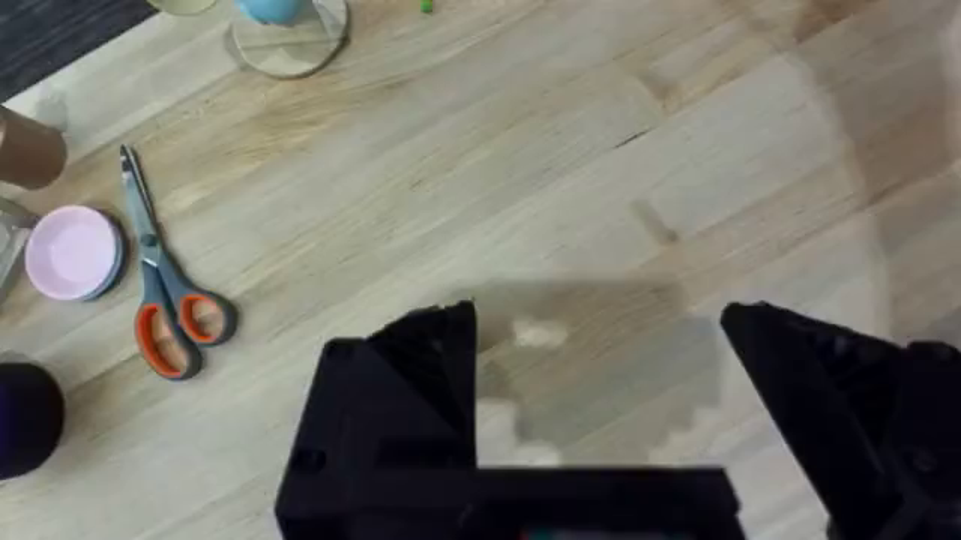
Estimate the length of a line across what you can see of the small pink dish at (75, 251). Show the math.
Actual size ~ 8.0 cm
Opposite edges: (76, 206), (76, 300)
Size in pixels = 300 - 206 = 94 px
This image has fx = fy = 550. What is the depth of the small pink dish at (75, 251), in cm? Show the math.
Depth = focal length * actual size / size in pixels = 550 * 8.0 / 94 = 46.8 cm
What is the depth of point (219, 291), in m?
0.456
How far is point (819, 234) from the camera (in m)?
0.412
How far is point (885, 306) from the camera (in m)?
0.401
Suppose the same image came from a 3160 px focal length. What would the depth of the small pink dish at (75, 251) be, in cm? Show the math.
Depth = focal length * actual size / size in pixels = 3160 * 8.0 / 94 = 268.9 cm
